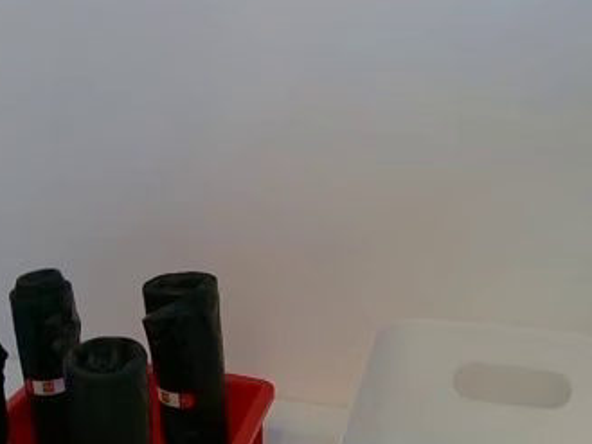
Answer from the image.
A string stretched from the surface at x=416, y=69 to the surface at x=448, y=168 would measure 74 millimetres.
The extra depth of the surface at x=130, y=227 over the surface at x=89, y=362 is 257 millimetres.
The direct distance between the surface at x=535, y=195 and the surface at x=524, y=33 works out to 111 millimetres.
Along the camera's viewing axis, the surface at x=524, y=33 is 489 millimetres out.
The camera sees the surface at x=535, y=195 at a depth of 517 millimetres.
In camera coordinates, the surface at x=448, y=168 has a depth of 527 millimetres.
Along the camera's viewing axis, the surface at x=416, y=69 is 513 millimetres out.
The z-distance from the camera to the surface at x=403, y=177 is 537 millimetres.
